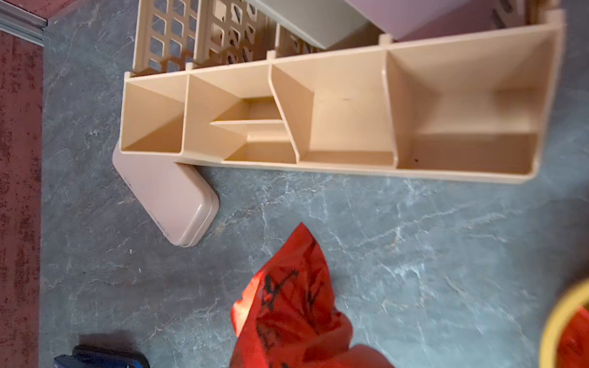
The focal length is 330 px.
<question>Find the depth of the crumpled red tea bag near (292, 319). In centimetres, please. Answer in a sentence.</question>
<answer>Seen from the camera, the crumpled red tea bag near (292, 319) lies at a depth of 10.1 cm.</answer>
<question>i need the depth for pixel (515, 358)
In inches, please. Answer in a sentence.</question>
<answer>Looking through the camera, pixel (515, 358) is about 8.6 in away.</answer>
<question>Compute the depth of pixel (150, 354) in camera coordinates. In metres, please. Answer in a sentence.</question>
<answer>In this image, the depth of pixel (150, 354) is roughly 0.412 m.</answer>
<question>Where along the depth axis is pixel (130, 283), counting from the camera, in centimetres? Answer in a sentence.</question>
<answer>Relative to the camera, pixel (130, 283) sits at a depth of 44.3 cm.</answer>
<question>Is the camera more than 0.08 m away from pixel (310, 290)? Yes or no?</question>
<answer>Yes.</answer>
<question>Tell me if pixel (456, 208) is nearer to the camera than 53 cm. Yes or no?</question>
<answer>Yes.</answer>
